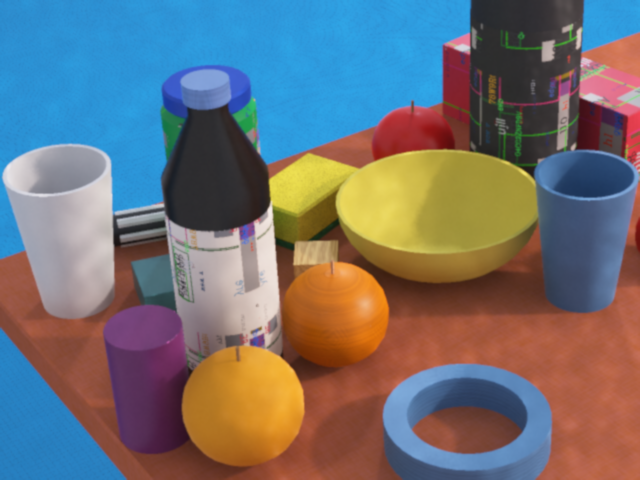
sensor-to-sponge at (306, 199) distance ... 1090mm
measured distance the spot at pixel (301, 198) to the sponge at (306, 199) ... 4mm
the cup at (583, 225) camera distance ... 954mm
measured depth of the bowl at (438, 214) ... 1113mm
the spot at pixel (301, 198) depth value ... 1092mm
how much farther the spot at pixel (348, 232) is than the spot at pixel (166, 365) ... 165mm
